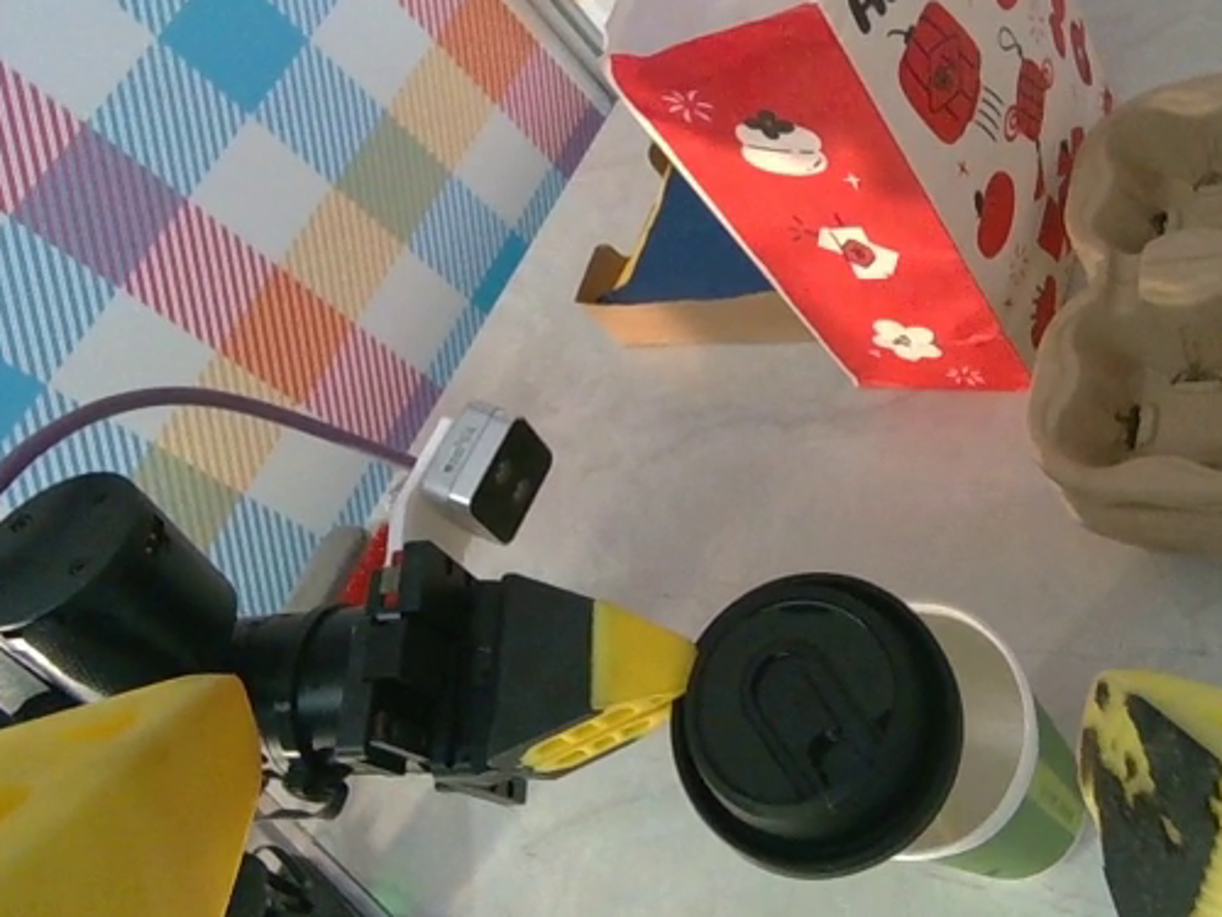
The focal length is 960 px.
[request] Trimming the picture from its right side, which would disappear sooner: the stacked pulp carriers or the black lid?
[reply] the stacked pulp carriers
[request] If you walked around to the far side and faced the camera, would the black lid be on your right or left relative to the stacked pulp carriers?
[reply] right
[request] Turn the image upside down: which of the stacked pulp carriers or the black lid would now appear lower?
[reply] the stacked pulp carriers
